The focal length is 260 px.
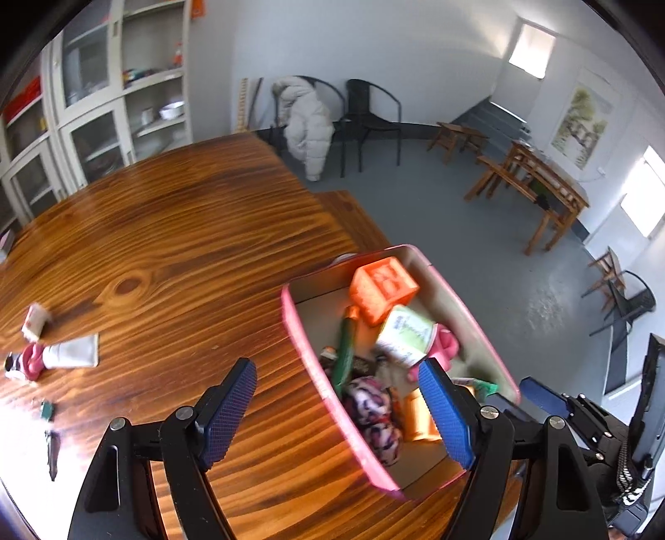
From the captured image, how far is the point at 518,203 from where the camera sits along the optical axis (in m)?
2.44

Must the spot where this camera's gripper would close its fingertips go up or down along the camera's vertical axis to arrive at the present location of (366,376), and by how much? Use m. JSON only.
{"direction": "down", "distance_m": 0.049}

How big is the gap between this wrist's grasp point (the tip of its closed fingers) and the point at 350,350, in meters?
0.11

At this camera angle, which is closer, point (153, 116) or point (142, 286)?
point (142, 286)

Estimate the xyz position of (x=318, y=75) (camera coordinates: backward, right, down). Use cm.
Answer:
(-154.0, -14.9, -177.9)

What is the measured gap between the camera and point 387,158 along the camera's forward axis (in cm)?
224.3

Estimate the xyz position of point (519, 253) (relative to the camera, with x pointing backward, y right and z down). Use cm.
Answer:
(-179.6, 158.6, -33.6)

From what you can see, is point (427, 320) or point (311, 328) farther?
point (311, 328)

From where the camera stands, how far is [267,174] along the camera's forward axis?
1.523 feet

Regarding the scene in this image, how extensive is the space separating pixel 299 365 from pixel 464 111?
162.86 inches

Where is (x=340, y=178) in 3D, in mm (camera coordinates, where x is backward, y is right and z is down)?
(-1863, 30, -888)

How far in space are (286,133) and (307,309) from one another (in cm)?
159.9

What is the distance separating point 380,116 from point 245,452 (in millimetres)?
2785

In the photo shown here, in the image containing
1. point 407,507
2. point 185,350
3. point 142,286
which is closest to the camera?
point 407,507

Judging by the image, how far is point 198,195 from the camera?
399 mm

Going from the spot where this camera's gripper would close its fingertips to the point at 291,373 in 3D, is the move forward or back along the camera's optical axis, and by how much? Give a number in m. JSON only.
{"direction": "forward", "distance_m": 0.126}

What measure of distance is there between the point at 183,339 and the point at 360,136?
7.333 feet

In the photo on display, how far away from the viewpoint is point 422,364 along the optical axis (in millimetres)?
110

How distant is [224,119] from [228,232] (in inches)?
69.90

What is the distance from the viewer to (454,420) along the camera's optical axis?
73 millimetres

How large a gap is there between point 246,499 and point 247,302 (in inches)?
8.76

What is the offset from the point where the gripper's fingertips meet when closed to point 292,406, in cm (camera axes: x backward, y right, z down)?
(-10.6, -4.4, 8.0)

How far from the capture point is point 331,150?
84.62 inches

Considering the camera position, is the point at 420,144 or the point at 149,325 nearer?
the point at 149,325

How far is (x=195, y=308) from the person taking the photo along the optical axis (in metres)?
0.28

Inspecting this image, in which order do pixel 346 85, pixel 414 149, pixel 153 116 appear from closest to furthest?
pixel 153 116, pixel 346 85, pixel 414 149

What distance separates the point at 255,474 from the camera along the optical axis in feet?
0.62
